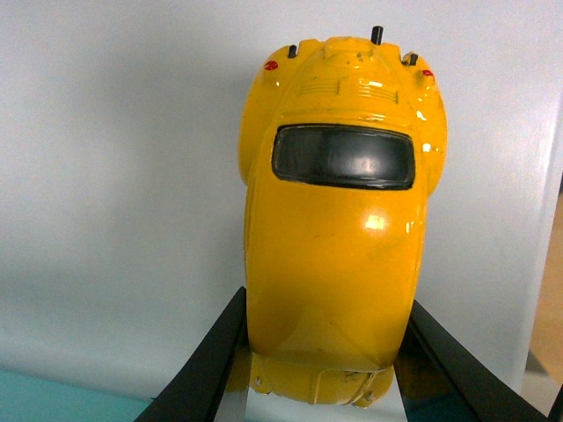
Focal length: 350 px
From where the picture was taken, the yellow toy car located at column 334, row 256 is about 7 cm away.
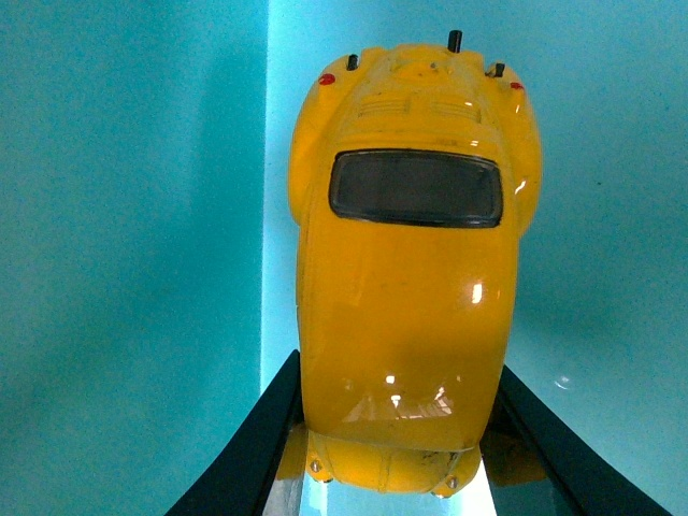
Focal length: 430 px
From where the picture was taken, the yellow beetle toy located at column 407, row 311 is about 7 cm away.
